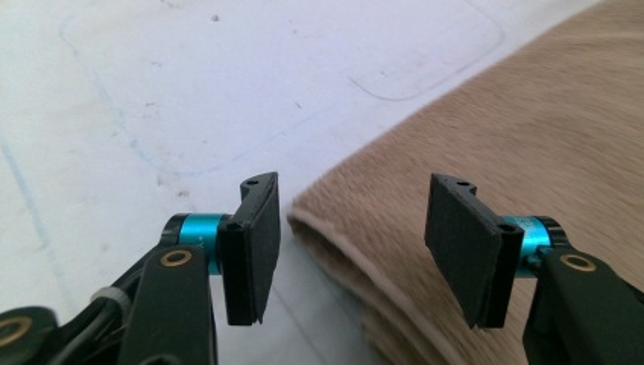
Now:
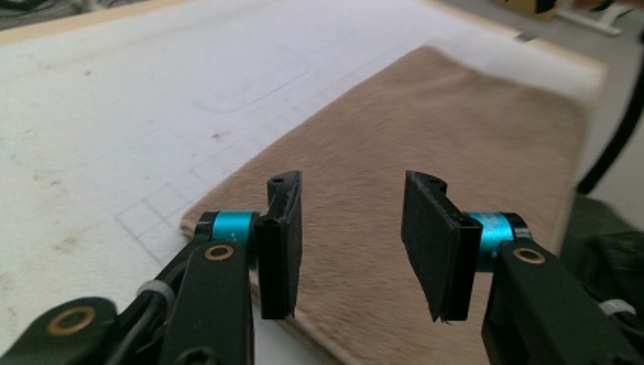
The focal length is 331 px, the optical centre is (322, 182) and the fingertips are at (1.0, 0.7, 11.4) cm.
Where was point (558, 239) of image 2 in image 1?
out of view
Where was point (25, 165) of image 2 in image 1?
[147, 158]
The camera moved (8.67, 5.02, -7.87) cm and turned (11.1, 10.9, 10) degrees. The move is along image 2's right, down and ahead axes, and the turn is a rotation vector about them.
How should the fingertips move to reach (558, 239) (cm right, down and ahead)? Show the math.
Same point in image 1: out of view, so can't triangulate
Depth by eye ≈ 25.4 cm
Right of the camera ≈ 18.3 cm
Down from the camera ≈ 4.4 cm
Offset = (right, down, depth) - fingertips = (18.3, 4.4, 25.4) - (1.0, 0.7, 11.4) = (17.3, 3.7, 14.0) cm
If I closed now, would that point be between the fingertips? no
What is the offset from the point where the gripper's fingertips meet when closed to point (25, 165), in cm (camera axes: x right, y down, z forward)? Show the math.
Same point in image 1: (147, 158)
Lens distortion: small
Corrected for the turn = (147, 158) rotated by (-11.1, -10.9, -10) degrees = (57, 265)
Parallax in y = 265 - 165 = 100 px
Pixels from centre = 265 - 182 = 83 px
Depth = (focal length * move down - pixels from centre * move ahead) / parallax = (331 * 5.02 - 83 * (-7.87)) / 100 = (1661.62 - (-653.21)) / 100 = 2314.83 / 100 = 23.1 cm
Right of the camera ≈ -21.0 cm
Down from the camera ≈ -1.2 cm
Offset = (right, down, depth) - fingertips = (-21.0, -1.2, 23.1) - (1.0, 0.7, 11.4) = (-22.0, -1.9, 11.7) cm
If I closed now, would that point be between the fingertips? no
